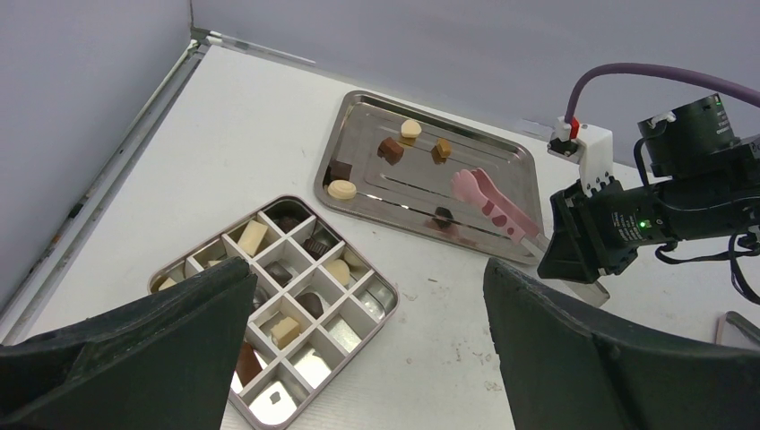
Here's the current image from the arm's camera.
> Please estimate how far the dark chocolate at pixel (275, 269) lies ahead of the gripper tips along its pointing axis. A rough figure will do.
~6 inches
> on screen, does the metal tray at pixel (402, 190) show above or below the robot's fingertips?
above
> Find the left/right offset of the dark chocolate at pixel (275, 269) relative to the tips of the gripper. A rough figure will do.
left by 4 inches
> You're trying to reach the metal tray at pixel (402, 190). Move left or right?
right
